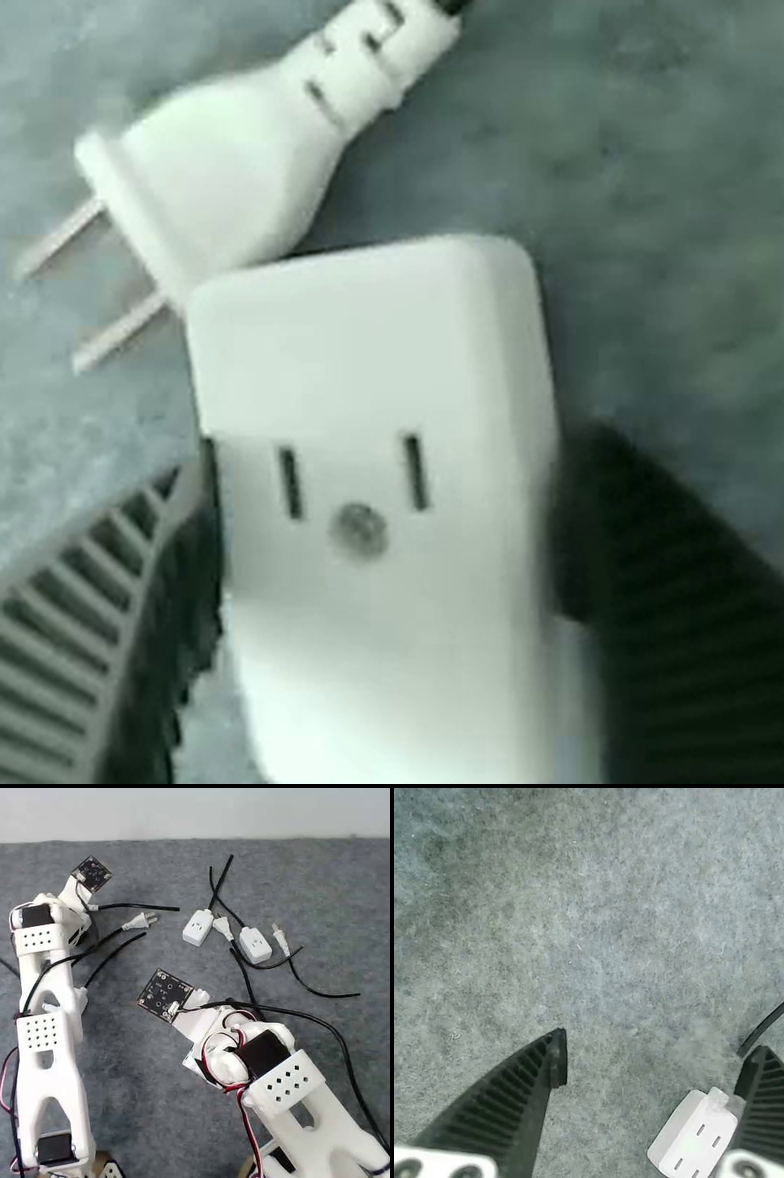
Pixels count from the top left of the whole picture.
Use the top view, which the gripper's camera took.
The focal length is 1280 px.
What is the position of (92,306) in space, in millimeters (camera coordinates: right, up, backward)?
(-33, 10, -143)

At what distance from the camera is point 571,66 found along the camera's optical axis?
0.399ft

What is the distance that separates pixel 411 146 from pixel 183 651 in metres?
0.054

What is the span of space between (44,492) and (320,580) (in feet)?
0.149

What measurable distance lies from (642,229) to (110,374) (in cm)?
6.1

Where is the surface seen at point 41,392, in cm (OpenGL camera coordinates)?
(-4.0, 0.0, -14.6)

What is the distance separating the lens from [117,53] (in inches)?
5.48

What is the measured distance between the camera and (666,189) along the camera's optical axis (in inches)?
4.70

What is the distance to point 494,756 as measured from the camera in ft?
0.370

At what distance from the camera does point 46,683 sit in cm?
9.5

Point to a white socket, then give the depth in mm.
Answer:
[377, 540], 115 mm

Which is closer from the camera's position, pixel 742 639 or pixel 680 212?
pixel 742 639

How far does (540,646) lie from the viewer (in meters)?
0.112

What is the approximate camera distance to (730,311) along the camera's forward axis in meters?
0.118

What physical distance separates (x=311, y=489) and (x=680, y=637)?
0.113ft

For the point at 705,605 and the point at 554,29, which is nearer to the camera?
the point at 705,605

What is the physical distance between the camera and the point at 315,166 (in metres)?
0.124
